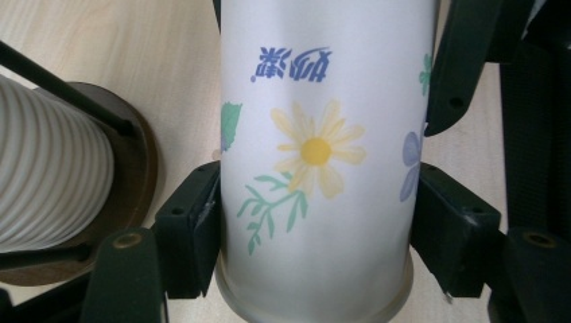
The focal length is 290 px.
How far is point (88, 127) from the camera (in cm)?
14.0
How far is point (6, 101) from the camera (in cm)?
10.1
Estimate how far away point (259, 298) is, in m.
0.065
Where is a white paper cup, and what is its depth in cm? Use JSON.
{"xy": [317, 154], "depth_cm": 5.5}
